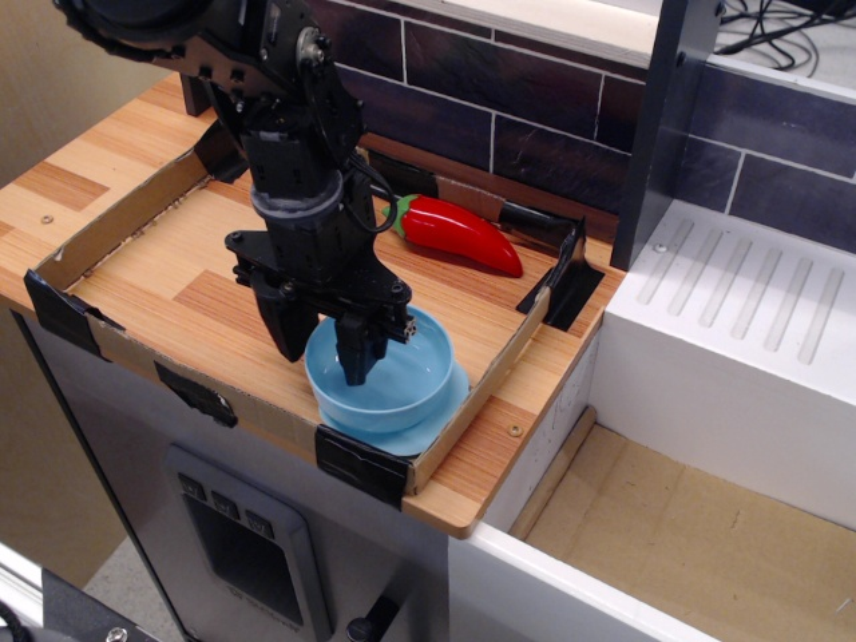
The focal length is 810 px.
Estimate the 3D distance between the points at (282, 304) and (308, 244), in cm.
5.5
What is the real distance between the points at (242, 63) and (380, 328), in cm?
15.3
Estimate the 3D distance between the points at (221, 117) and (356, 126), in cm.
5.7
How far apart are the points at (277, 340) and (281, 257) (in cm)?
6.4
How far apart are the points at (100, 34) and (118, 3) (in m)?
0.031
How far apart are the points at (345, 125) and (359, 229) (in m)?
0.059
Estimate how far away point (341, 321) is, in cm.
37.7
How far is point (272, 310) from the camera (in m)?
0.398
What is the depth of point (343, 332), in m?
0.380
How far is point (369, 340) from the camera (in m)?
0.384
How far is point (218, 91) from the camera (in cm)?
31.0
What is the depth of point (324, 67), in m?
0.301
